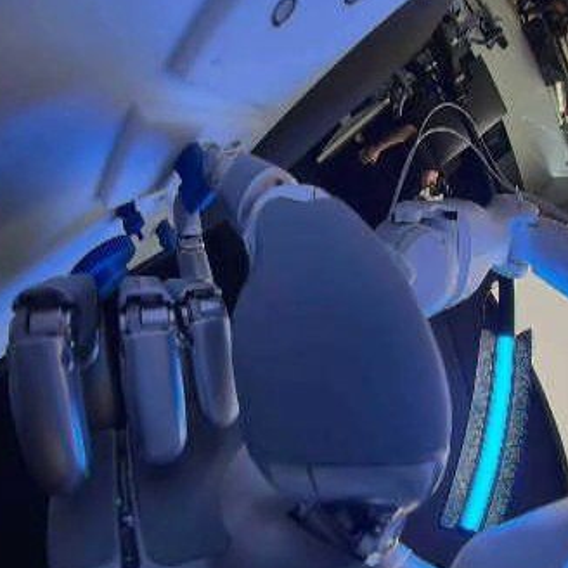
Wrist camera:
> Which has the lower depth value, the spot at (179, 144) or the spot at (215, 58)?
spot at (215, 58)
> Please report the distance between the lens and the spot at (248, 42). Answer in cm. Just the number.
7.3
> camera to the spot at (243, 21) distance pls
Answer in cm. Just the number.
6.1
> checking depth order, the spot at (61, 187) or the spot at (404, 90) nearer the camera?
spot at (61, 187)
> Guess how far the spot at (194, 97) is from the lens. Answer in cm. Just the number.
8.7
> dist the spot at (248, 42) to the spot at (243, 21), in cm? Just the number.
1.2
